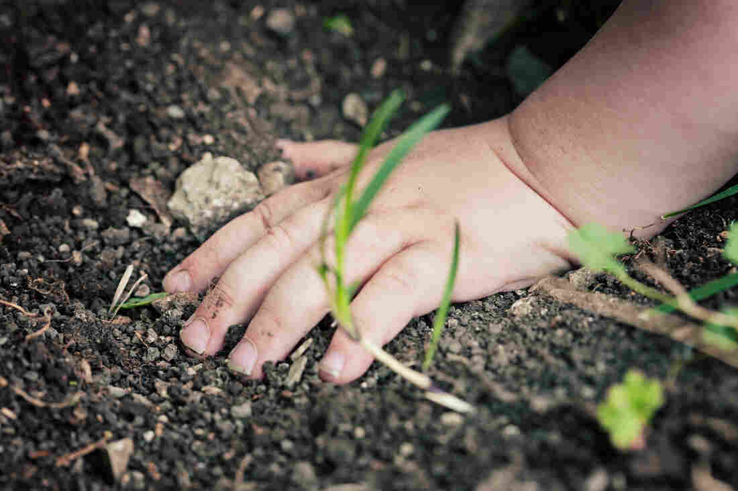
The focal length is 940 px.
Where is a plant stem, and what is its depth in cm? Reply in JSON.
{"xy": [418, 379], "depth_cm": 22.0}
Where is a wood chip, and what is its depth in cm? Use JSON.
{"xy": [153, 196], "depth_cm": 31.8}
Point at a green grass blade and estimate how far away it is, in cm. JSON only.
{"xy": [445, 301], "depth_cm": 22.0}
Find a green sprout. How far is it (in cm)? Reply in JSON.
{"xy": [348, 223], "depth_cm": 21.0}
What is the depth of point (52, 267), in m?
0.285
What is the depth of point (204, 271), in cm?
28.9
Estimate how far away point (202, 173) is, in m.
0.316
